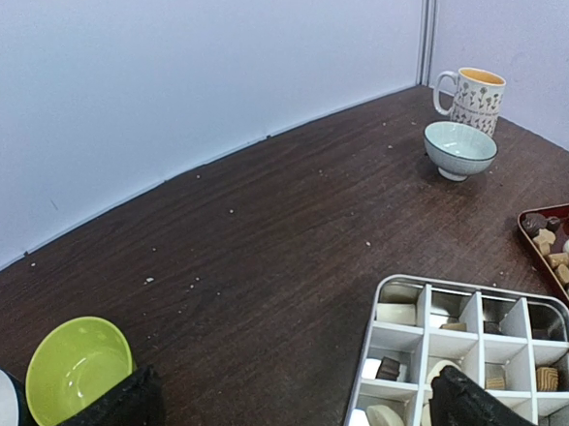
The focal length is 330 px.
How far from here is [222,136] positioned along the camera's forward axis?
54.6cm

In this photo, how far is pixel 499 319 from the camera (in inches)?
9.67

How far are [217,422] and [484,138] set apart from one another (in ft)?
1.62

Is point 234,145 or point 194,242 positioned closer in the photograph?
point 194,242

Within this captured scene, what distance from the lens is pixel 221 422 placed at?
224 millimetres

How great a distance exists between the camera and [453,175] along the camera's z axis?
0.42 metres

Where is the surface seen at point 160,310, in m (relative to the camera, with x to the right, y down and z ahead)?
(-0.130, 0.101, 0.313)

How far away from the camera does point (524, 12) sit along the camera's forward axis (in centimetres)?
47.0

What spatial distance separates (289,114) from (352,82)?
17.1 cm

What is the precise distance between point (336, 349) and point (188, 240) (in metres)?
0.22

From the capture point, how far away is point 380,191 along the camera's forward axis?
1.412 ft

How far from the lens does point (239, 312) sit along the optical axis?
0.31 metres

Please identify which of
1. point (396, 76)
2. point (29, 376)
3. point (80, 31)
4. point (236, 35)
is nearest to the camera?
point (29, 376)

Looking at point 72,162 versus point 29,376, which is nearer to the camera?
point 29,376

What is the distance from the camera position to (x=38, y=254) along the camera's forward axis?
1.288 feet

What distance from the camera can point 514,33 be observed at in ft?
1.70

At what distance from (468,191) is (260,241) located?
30.0cm

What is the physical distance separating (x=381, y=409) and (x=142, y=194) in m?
0.44

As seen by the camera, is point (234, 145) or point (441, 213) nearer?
point (441, 213)

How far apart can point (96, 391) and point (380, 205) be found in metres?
0.39

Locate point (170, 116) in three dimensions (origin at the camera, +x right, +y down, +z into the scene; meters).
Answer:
(-0.178, -0.150, 0.472)

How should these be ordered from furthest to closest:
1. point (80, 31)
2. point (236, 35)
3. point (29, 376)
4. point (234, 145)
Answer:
point (234, 145)
point (236, 35)
point (80, 31)
point (29, 376)

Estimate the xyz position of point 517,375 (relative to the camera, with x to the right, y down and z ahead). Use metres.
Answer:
(0.187, 0.130, 0.194)
